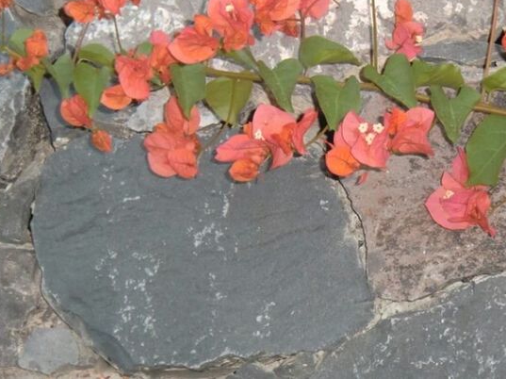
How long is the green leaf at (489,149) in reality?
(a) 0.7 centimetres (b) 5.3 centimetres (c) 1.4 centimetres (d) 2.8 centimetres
b
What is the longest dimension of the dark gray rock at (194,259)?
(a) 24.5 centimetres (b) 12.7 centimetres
a
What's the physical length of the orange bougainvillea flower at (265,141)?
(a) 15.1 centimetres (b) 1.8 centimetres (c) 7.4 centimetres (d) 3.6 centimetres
c
